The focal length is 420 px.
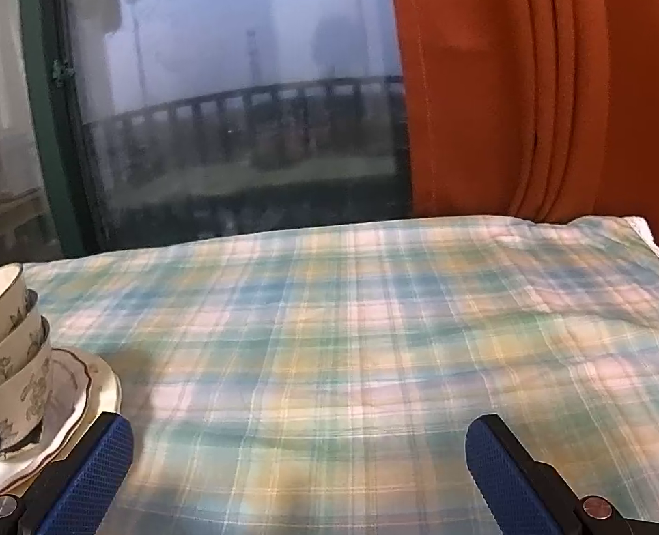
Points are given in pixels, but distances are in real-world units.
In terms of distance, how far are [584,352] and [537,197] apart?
0.320m

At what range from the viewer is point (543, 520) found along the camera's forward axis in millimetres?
64

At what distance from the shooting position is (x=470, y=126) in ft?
1.870

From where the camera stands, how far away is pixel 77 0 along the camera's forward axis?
0.632 metres

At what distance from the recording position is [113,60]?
69.5 centimetres

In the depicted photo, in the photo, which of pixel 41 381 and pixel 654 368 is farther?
pixel 654 368

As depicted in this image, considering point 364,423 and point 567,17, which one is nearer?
point 364,423

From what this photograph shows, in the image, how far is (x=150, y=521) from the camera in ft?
0.655

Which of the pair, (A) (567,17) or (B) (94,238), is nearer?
(A) (567,17)

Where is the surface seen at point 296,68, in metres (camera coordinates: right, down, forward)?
(-0.054, -0.365, 0.709)

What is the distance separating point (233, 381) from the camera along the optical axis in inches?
12.80

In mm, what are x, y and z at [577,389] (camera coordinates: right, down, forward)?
(191, 89, 272)

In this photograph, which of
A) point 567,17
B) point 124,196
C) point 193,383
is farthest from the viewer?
point 124,196

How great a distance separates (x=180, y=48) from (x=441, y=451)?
0.782m

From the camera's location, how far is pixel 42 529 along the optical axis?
5.3 cm

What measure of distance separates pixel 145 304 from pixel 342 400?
290 mm

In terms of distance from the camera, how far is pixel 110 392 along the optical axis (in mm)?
254

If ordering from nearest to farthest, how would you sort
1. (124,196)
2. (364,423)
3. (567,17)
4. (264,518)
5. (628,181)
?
1. (264,518)
2. (364,423)
3. (567,17)
4. (628,181)
5. (124,196)

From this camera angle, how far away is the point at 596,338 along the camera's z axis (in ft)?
1.063

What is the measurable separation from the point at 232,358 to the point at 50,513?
30.3 centimetres

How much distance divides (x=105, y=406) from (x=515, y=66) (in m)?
0.595

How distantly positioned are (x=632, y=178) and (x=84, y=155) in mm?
1024

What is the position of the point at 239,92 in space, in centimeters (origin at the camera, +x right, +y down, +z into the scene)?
(-16.3, -33.0, 72.9)
